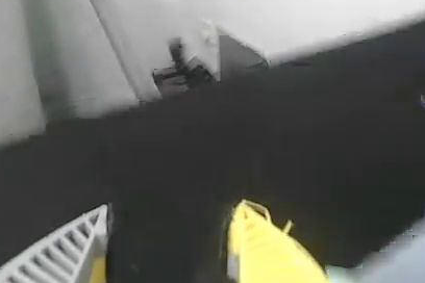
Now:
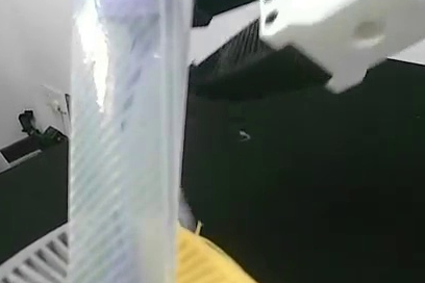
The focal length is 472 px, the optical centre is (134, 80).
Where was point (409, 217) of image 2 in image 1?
out of view
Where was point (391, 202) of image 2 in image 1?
out of view
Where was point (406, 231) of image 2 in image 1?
out of view
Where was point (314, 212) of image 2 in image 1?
out of view
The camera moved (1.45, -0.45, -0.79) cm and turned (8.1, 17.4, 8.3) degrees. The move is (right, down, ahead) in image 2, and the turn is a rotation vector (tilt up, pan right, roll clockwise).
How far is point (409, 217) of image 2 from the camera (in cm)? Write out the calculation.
Same point in image 1: out of view, so can't triangulate
Depth ≈ 40.0 cm
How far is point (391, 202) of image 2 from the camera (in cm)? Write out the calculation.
Same point in image 1: out of view, so can't triangulate
Depth ≈ 41.8 cm
